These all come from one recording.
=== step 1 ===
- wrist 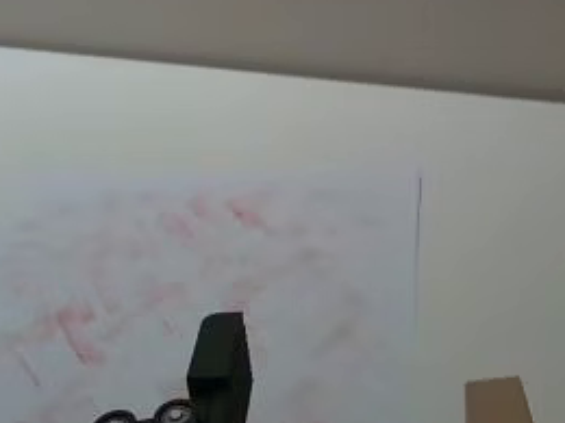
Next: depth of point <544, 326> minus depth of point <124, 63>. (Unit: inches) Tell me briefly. Approximately -9.8 inches.
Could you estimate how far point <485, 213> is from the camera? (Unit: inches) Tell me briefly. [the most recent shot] Around 15.9 inches.
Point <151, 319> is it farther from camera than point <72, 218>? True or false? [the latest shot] false
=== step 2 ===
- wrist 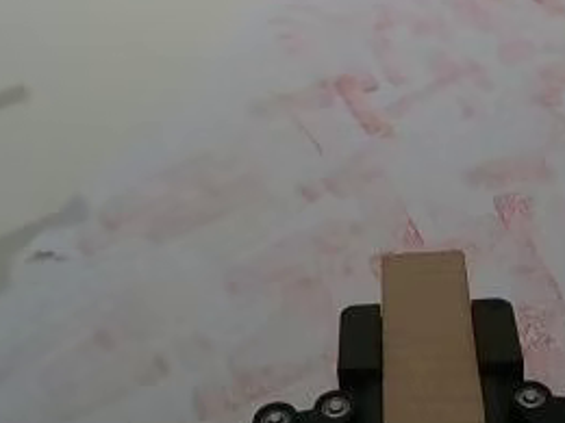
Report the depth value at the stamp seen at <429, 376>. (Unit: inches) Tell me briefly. Around 6.0 inches.
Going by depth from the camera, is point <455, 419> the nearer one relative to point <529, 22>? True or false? true
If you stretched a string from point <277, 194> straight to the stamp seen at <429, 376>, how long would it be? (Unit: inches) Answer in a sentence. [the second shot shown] It's about 4.7 inches.
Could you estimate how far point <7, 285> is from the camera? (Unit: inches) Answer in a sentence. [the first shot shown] Its depth is about 15.7 inches.
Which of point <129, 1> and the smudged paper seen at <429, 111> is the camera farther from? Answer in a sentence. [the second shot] Point <129, 1>, it's more distant.
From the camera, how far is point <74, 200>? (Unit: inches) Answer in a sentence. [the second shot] That's 10.9 inches.
